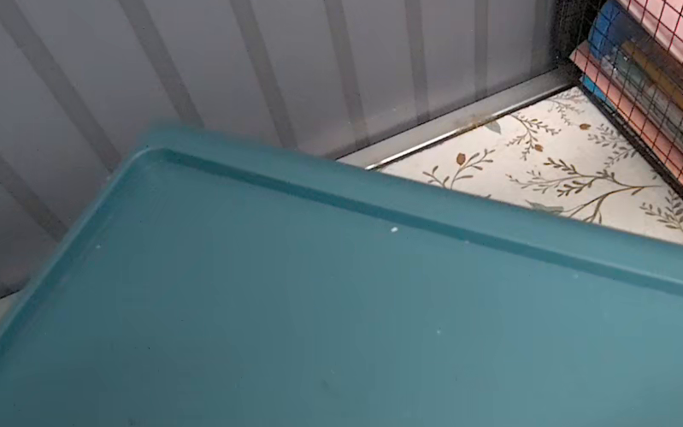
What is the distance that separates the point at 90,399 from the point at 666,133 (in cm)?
38.9

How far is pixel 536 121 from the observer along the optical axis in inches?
17.36

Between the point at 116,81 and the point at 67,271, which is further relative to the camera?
the point at 116,81

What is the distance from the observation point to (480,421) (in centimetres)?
10.6

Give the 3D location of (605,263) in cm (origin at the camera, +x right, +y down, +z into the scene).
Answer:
(5.8, 1.0, 11.7)

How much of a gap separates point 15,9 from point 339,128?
21.5 centimetres

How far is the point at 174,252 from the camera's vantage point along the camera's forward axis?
144 mm

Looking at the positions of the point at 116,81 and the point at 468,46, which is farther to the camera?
the point at 468,46

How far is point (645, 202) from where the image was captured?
0.378 meters

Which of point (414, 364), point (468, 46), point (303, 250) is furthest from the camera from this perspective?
point (468, 46)

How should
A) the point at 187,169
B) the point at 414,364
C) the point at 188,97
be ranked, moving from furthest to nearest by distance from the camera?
1. the point at 188,97
2. the point at 187,169
3. the point at 414,364

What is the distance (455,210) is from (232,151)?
0.060 metres

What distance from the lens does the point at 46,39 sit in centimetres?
35.7

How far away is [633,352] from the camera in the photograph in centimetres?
10.8

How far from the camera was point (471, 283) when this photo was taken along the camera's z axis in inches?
4.90

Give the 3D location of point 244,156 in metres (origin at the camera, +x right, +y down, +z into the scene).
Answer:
(-0.023, -0.013, 0.154)

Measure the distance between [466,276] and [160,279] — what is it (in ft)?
0.228

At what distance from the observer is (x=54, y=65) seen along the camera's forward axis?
369 mm

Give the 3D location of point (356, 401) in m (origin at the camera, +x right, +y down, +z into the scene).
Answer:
(0.004, 0.035, 0.114)

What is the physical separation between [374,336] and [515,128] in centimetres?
35.5

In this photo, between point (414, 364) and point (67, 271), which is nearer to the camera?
point (414, 364)

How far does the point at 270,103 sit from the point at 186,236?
0.299 meters

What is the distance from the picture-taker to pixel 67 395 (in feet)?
0.415
